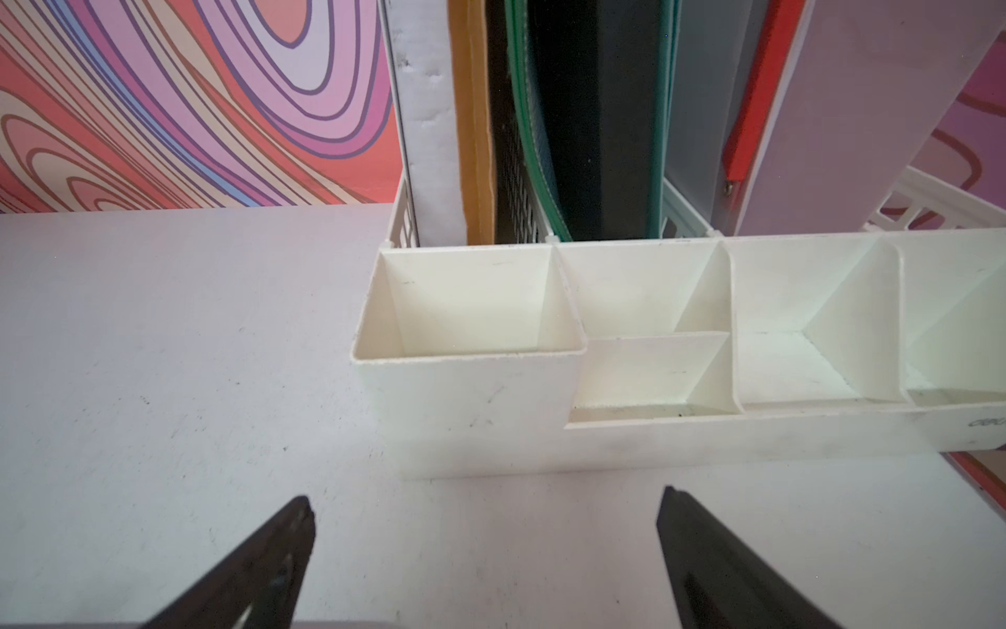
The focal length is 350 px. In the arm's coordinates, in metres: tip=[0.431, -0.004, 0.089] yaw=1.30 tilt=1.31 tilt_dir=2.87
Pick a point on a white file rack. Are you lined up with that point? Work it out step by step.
White file rack: at (550, 357)
Going straight down, the gripper lands at: (485, 600)
Offset right in the image ≈ 0.022 m
Offset up in the image ≈ 0.051 m
Image right, in the arm's axes = (cos(yaw), sin(yaw)) = (cos(1.30), sin(1.30)) = (0.267, 0.964)
Image up, in the arm's axes = (-sin(yaw), cos(yaw)) = (-0.964, 0.267)
Move = offset right × image right + offset up × image up = 0.022 × (0.267, 0.964) + 0.051 × (-0.964, 0.267) = (-0.043, 0.035) m
New position = tip + move = (0.431, -0.004) + (-0.043, 0.035) = (0.388, 0.031) m
Length of the move = √((-0.043)² + 0.035²) = 0.055 m
Lined up (within 0.02 m)? 0.055 ≥ 0.02, so no
